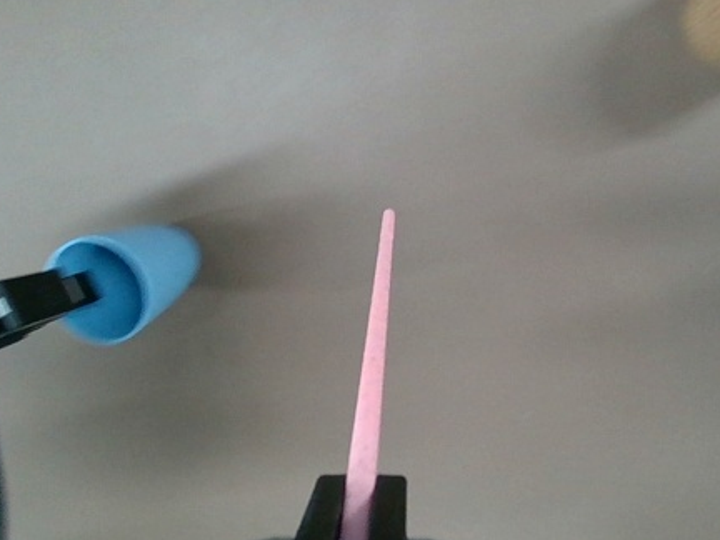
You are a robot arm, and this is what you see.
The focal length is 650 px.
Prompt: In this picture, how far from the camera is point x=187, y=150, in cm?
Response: 53.5 centimeters

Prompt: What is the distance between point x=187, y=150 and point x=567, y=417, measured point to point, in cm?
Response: 38.1 centimeters

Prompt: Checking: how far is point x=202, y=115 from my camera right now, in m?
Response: 0.525 meters

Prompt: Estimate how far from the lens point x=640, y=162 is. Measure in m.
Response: 0.461 meters

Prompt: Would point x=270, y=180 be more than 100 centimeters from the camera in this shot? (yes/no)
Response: no

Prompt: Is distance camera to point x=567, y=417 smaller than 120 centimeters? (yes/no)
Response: yes

